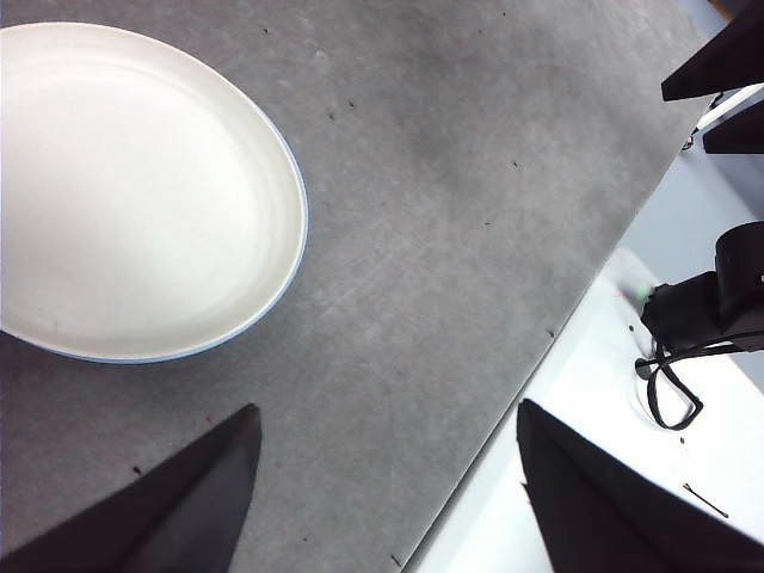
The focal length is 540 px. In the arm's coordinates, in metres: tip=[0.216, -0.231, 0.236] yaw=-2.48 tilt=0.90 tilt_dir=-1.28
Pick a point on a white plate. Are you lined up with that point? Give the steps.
White plate: pixel (155, 205)
Spot straight below the gripper: (232, 500)
Gap right in the image ≈ -0.068 m
Gap up in the image ≈ 0.155 m
Image right, in the arm's axes = (cos(yaw), sin(yaw)) = (cos(-2.48), sin(-2.48)) = (-0.789, -0.614)
Image up, in the arm's axes = (-sin(yaw), cos(yaw)) = (0.614, -0.789)
Move = gap right × image right + gap up × image up = -0.068 × (-0.789, -0.614) + 0.155 × (0.614, -0.789) = (0.149, -0.081) m
Goal = tip + move = (0.216, -0.231) + (0.149, -0.081) = (0.365, -0.312) m
Distance to move = √(0.149² + (-0.081)²) = 0.170 m
Lined up (within 0.02 m)? 0.170 ≥ 0.02, so no
